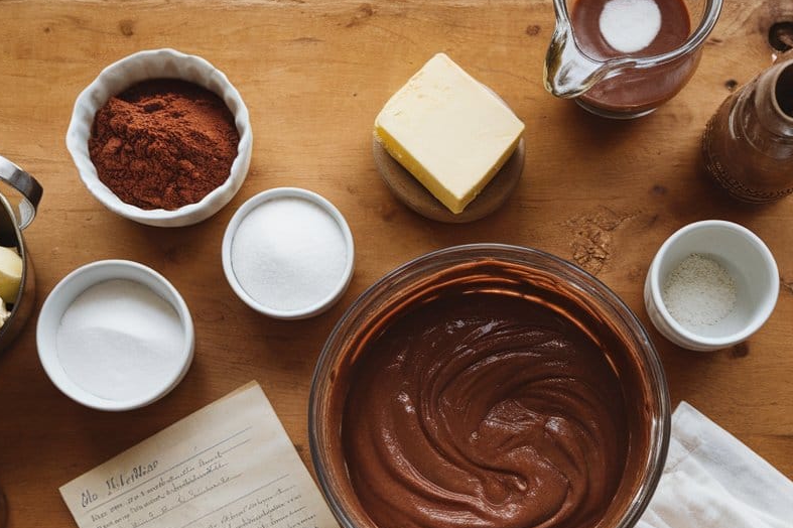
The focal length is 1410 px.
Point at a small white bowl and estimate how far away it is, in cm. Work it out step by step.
Position in the image: (151, 72)
Edges: (106, 68), (223, 206)
Size in the image = sqrt((223 - 106)**2 + (206 - 68)**2) = 181 px
Physical size ~ 10.6 cm
Depth = focal length * physical size / size in the image = 1410 * 10.6 / 181 = 82.6 cm
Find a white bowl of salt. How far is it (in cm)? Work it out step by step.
Position in the image: (116, 335)
Edges: (37, 324), (194, 347)
Size in the image = sqrt((194 - 37)**2 + (347 - 324)**2) = 159 px
Physical size ~ 9.3 cm
Depth = focal length * physical size / size in the image = 1410 * 9.3 / 159 = 82.5 cm
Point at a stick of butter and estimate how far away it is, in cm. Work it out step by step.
Position in the image: (447, 131)
Edges: (409, 80), (487, 182)
Size in the image = sqrt((487 - 409)**2 + (182 - 80)**2) = 128 px
Physical size ~ 7.4 cm
Depth = focal length * physical size / size in the image = 1410 * 7.4 / 128 = 81.5 cm
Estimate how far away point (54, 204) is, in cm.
85.1
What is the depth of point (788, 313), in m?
0.850
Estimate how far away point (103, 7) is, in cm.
86.3
